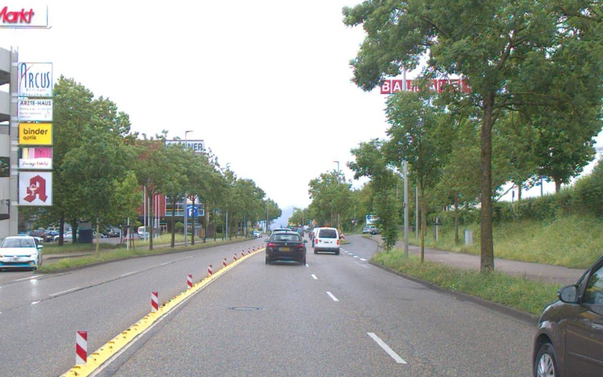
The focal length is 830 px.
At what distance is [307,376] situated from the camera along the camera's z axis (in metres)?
8.76

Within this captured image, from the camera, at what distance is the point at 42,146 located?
64570mm

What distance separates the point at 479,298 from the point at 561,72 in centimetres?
698

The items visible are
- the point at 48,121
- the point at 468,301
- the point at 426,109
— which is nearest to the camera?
the point at 468,301

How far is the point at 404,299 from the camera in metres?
19.3

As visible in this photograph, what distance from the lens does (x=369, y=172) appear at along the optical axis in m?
42.9

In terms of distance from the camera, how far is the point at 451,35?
2263cm

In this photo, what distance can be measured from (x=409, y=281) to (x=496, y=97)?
24.6 feet

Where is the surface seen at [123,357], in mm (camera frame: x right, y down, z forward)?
(-2113, 1913, 9785)

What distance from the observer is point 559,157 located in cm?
5269

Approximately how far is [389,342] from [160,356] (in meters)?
3.46

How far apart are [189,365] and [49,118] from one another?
2106 inches

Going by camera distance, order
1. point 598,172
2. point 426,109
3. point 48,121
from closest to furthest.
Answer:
point 426,109 → point 598,172 → point 48,121

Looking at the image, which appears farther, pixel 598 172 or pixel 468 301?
pixel 598 172

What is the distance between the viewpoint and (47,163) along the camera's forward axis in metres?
59.5

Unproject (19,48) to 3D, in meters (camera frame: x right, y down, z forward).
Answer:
(-20.30, -9.62, 59.78)

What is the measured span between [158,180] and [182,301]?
44.7 m

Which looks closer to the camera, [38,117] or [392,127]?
[392,127]

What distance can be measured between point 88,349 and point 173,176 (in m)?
52.1

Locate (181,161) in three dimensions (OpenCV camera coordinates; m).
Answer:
(-9.03, -1.91, 62.23)

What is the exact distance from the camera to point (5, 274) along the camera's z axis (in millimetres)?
31769

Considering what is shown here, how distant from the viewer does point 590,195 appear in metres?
41.1

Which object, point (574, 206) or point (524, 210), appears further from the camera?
point (524, 210)
